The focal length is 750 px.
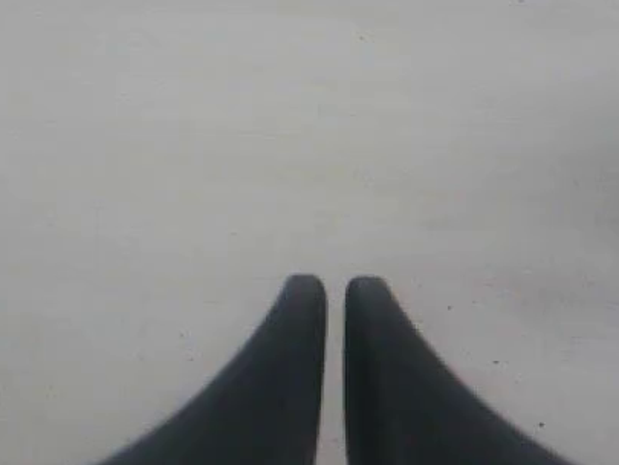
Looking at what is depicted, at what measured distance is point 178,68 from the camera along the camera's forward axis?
510 millimetres

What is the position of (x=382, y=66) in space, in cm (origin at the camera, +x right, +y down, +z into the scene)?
(5.0, -11.3, 50.5)

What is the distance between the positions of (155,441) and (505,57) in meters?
0.484

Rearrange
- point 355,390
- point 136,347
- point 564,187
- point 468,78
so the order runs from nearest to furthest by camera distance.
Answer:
point 355,390, point 136,347, point 564,187, point 468,78

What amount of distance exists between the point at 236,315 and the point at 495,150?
184mm

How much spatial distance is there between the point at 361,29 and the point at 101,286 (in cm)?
28.7

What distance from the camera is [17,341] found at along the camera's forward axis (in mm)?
339

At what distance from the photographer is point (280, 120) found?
459mm

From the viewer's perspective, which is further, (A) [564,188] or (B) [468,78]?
(B) [468,78]

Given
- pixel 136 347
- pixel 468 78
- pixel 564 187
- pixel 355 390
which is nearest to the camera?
pixel 355 390

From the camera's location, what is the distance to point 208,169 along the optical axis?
42.6cm

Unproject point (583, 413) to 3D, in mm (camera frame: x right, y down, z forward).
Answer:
(107, 70, 301)

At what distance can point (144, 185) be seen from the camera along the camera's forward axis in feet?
1.364

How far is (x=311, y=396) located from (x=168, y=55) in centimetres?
47.1

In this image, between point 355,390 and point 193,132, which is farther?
point 193,132

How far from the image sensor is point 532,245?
1.215 ft

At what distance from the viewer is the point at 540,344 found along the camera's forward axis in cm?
32.6

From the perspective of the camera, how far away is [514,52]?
0.514 metres

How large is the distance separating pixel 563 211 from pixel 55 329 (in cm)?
25.2

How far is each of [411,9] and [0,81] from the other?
0.298 m

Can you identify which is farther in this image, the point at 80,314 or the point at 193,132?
the point at 193,132

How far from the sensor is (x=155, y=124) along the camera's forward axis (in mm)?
459

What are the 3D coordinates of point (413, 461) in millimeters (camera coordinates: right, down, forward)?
(9, 20, 68)
